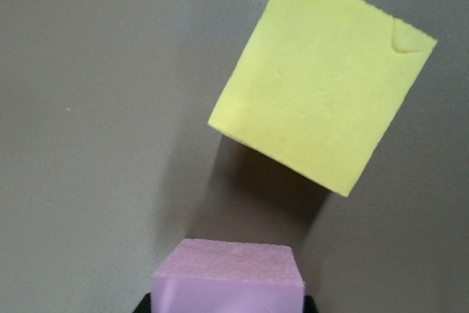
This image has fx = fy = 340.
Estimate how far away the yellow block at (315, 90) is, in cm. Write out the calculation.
Real span: about 6.3 cm
Opposite edges: (278, 162), (363, 1)
Span in the image = sqrt((363 - 278)^2 + (162 - 1)^2) = 182 px
Distance = focal length * real span / span in the image = 340 * 6.3 / 182 = 11.8 cm
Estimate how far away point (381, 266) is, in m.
0.19
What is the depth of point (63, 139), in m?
0.19
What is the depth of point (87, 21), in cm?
17.7
